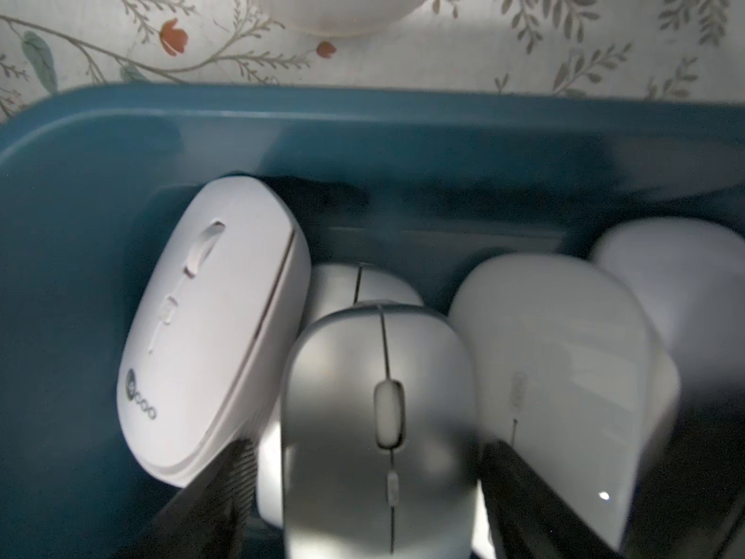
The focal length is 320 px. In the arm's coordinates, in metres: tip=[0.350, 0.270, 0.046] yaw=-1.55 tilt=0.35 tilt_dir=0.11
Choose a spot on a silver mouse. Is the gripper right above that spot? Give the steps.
Silver mouse: at (380, 440)
Where the gripper would land: (374, 458)
Offset right in the image ≈ 0.002 m
Offset up in the image ≈ 0.012 m
Image right, in the arm's axes = (cos(yaw), sin(yaw)) = (cos(-1.55), sin(-1.55)) = (0.021, -1.000)
Image up, in the arm's axes = (-sin(yaw), cos(yaw)) = (1.000, 0.021)
Move = offset right × image right + offset up × image up = 0.002 × (0.021, -1.000) + 0.012 × (1.000, 0.021) = (0.012, -0.002) m
Target = tip + move = (0.350, 0.270) + (0.012, -0.002) = (0.362, 0.268) m
Distance to move = √(0.012² + (-0.002)²) = 0.012 m
Lined up (within 0.02 m)? 0.012 < 0.02, so yes
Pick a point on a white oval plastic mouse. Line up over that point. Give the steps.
White oval plastic mouse: at (552, 326)
Where the gripper would land: (374, 458)
Offset right in the image ≈ 0.049 m
Offset up in the image ≈ 0.039 m
Image right, in the arm's axes = (cos(yaw), sin(yaw)) = (cos(-1.55), sin(-1.55)) = (0.021, -1.000)
Image up, in the arm's axes = (-sin(yaw), cos(yaw)) = (1.000, 0.021)
Move = offset right × image right + offset up × image up = 0.049 × (0.021, -1.000) + 0.039 × (1.000, 0.021) = (0.040, -0.048) m
Target = tip + move = (0.350, 0.270) + (0.040, -0.048) = (0.390, 0.222) m
Distance to move = √(0.040² + (-0.048)²) = 0.062 m
Lined up to begin with (within 0.02 m)? 0.062 ≥ 0.02, so no
